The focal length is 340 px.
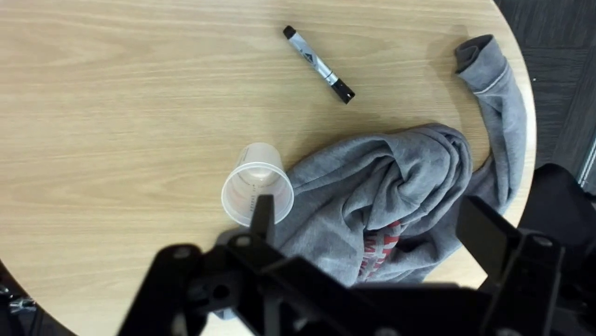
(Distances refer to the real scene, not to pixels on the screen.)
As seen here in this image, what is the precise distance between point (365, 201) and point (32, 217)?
0.52 metres

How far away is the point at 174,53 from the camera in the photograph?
455 millimetres

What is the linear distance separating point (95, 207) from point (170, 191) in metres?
0.12

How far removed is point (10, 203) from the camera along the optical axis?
1.719 ft

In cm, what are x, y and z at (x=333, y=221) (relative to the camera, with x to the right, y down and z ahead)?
(5.0, 8.2, 53.3)

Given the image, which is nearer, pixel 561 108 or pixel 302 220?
pixel 302 220

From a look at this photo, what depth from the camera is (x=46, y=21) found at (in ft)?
1.39

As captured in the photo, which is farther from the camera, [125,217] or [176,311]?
[125,217]

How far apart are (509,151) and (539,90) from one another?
43.41 inches

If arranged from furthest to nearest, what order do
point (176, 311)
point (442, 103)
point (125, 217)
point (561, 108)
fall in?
point (561, 108), point (125, 217), point (442, 103), point (176, 311)

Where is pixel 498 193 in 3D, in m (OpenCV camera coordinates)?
(0.331, 0.041, 0.572)

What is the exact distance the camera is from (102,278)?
2.013ft

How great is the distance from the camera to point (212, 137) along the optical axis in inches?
20.22

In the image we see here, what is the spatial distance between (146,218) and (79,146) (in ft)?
0.49

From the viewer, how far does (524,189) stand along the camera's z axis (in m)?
0.61

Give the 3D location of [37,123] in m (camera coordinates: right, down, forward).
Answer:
(-0.368, -0.063, 0.477)

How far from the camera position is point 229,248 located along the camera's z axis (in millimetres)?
111

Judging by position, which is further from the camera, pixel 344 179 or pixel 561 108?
pixel 561 108

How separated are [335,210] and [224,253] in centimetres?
42.3

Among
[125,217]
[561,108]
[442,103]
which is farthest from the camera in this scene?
[561,108]

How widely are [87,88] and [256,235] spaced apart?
45.9 centimetres

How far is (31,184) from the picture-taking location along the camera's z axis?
516 mm

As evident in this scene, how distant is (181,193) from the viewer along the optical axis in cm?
55.2
